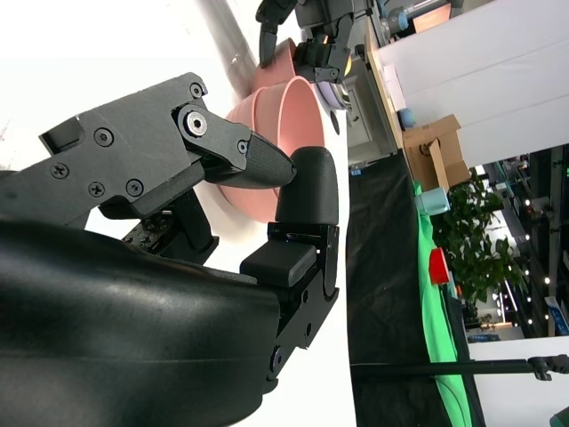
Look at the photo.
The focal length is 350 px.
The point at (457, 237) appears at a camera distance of 3.3 meters.
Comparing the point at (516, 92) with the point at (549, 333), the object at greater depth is the point at (549, 333).
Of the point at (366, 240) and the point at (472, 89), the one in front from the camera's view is the point at (366, 240).
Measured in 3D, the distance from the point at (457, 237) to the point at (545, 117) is 1.5 meters.
